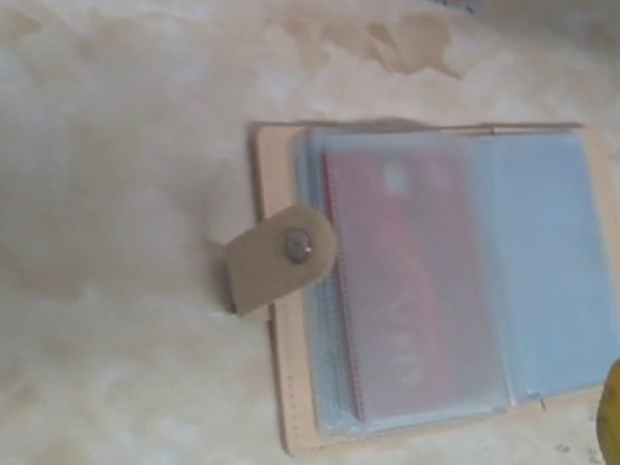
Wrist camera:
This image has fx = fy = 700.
**Does a forward move of 4.8 centimeters take the gripper's fingertips past the reddish card seen at (412, 287)? Return a boolean.**
False

**With the gripper not moving, is it right or left that the reddish card seen at (412, 287) must go in the image to align with it?**
Left.

